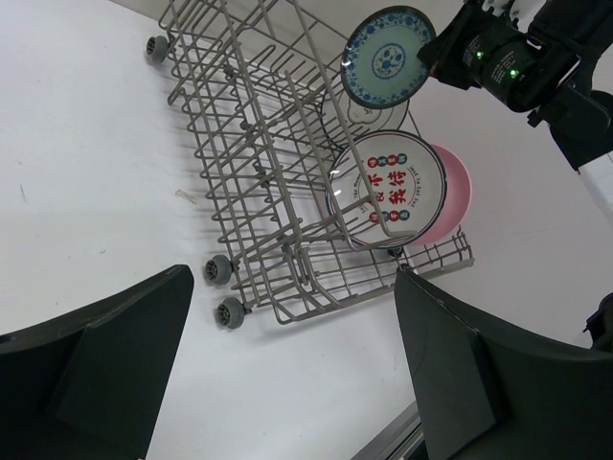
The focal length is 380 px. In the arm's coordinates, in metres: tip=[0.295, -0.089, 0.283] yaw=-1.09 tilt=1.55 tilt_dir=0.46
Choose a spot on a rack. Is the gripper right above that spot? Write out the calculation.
Rack: at (307, 272)
Going straight down, the gripper lands at: (69, 398)
Gap right in the image: about 0.123 m
Gap up in the image: about 0.106 m
Image right, in the arm's axes = (cos(yaw), sin(yaw)) = (cos(-1.09), sin(-1.09)) = (0.462, -0.887)
Image up, in the arm's axes = (-sin(yaw), cos(yaw)) = (0.887, 0.462)
Move = gap right * image right + gap up * image up = 0.123 * (0.462, -0.887) + 0.106 * (0.887, 0.462) = (0.151, -0.060) m
New position = tip + move = (0.295, -0.089) + (0.151, -0.060) = (0.446, -0.149) m
Distance to move = sqrt(0.151^2 + (-0.060)^2) = 0.162 m
Lined up (within 0.02 m)? 0.162 >= 0.02, so no
